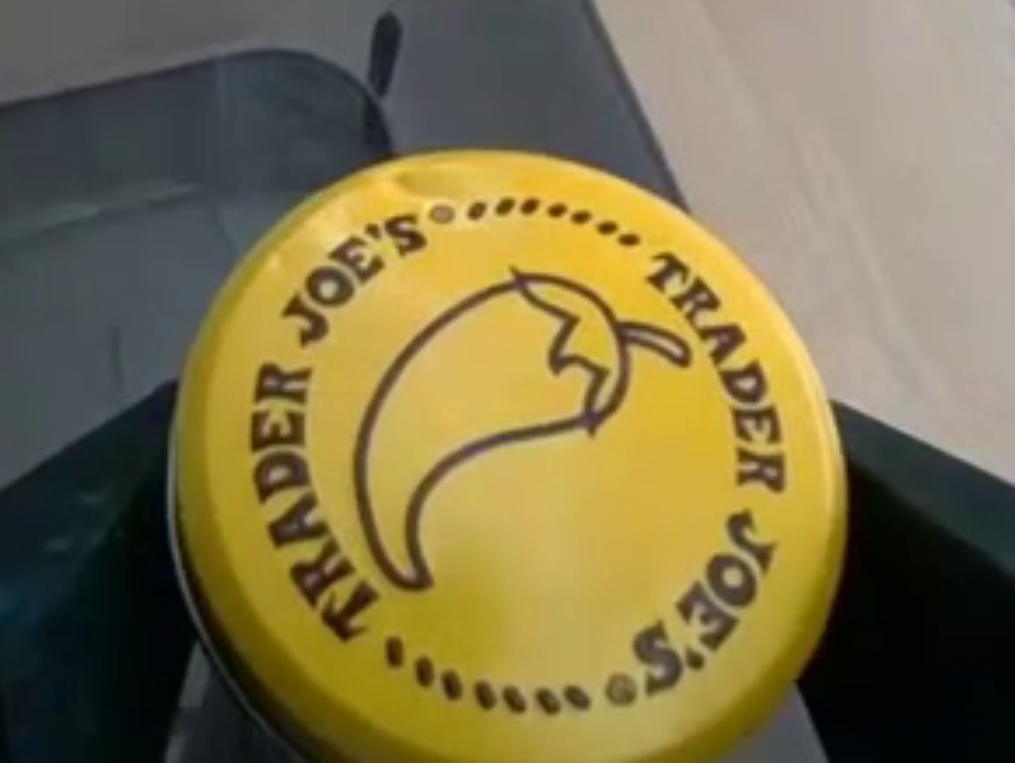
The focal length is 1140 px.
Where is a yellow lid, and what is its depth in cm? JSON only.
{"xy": [512, 470], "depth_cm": 7.2}
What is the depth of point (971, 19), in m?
0.22
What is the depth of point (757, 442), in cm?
7.5
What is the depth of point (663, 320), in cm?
7.8
